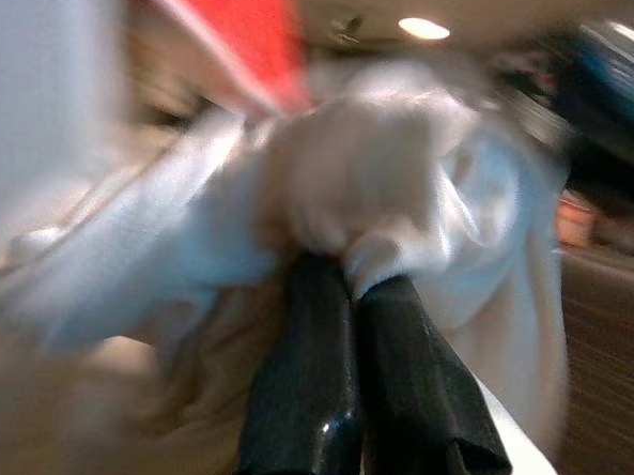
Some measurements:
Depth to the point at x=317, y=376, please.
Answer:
~6.0 centimeters
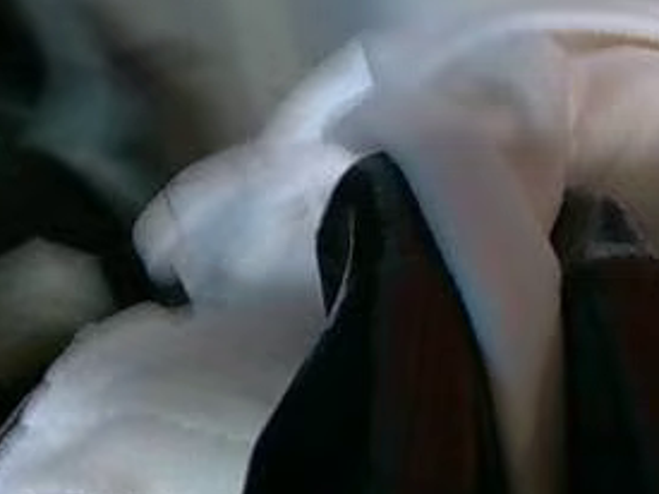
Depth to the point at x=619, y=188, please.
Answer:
~10.0 centimeters
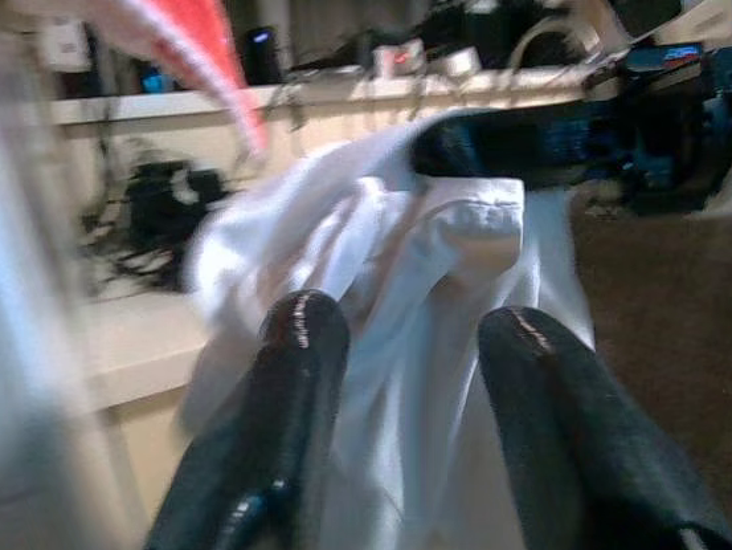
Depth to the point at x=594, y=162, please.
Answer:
~19.2 centimeters
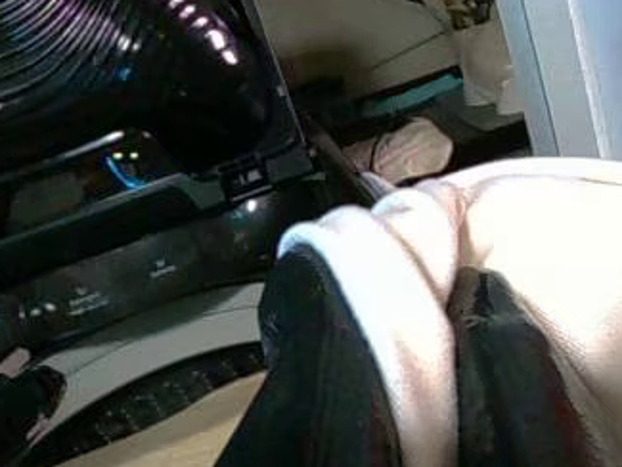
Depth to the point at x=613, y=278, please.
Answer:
~9.8 centimeters
